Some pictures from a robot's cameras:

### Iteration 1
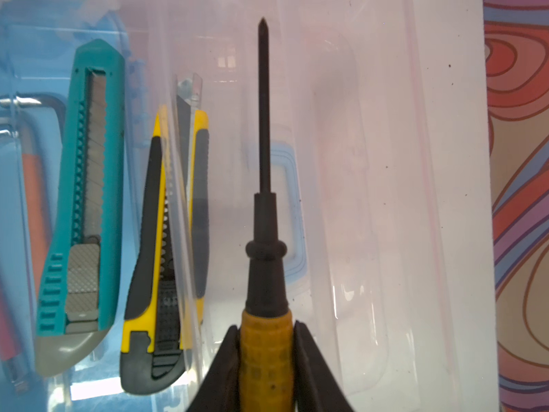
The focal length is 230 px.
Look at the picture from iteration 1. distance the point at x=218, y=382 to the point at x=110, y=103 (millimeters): 135
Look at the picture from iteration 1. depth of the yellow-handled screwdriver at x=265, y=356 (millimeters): 77

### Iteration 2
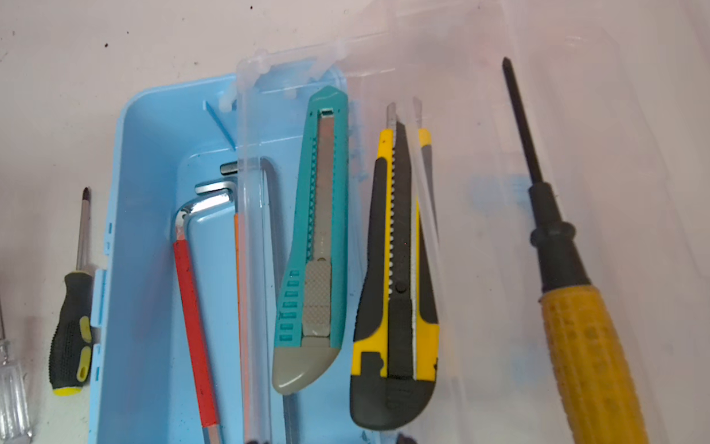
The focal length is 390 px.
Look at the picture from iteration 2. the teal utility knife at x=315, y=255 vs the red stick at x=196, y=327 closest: teal utility knife
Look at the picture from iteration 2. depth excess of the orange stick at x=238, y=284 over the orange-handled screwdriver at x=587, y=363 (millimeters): 133
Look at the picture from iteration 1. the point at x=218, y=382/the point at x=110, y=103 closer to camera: point at x=218, y=382
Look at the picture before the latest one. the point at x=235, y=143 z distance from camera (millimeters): 222
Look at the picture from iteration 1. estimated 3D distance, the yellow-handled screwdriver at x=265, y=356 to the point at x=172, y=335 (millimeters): 65
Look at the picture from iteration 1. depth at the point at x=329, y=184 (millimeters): 249
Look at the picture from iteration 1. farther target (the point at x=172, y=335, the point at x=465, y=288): point at x=465, y=288
